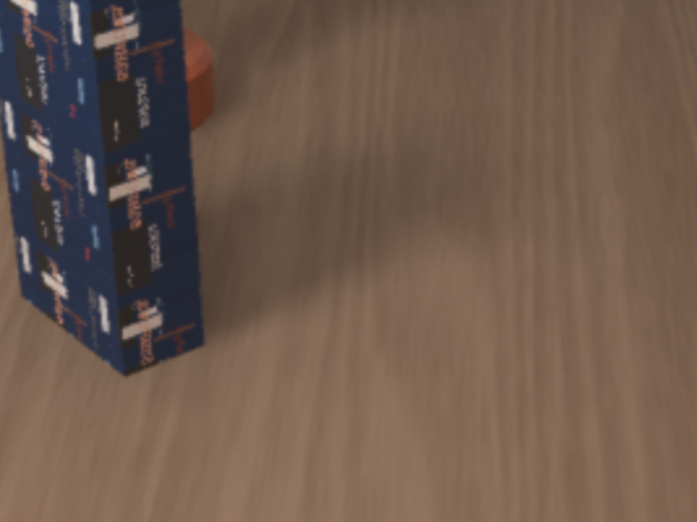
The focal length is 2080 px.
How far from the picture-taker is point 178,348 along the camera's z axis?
2.876 ft

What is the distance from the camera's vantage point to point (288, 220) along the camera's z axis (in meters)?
0.98

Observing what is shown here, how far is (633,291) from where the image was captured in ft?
3.01

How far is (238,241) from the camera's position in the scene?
0.96 metres

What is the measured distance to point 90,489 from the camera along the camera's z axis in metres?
0.80

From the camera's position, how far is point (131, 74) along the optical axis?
0.81 meters

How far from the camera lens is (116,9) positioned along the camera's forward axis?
0.79 meters

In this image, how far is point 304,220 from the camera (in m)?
0.98

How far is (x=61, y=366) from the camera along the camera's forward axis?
0.87 metres
